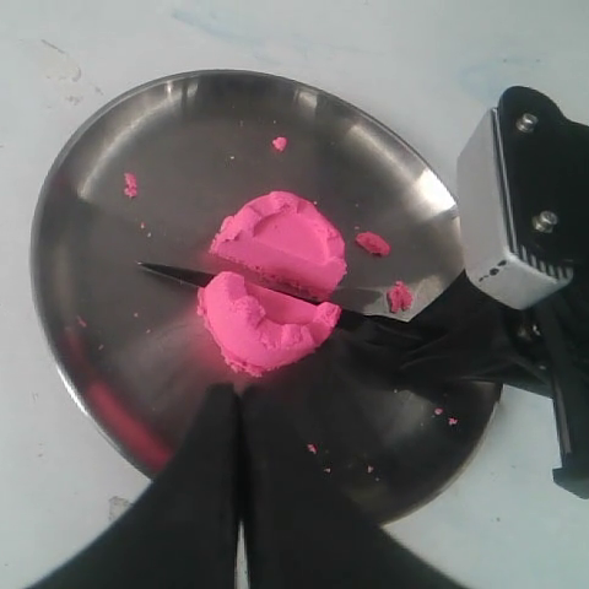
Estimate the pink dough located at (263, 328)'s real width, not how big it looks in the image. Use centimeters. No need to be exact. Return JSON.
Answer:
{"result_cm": 4}
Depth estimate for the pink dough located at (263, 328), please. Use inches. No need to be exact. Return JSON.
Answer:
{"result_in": 11}
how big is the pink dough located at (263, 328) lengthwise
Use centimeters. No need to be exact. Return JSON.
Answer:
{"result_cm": 6}
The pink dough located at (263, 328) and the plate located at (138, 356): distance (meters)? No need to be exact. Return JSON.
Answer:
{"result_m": 0.06}
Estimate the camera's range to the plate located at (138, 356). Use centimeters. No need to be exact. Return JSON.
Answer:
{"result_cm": 29}
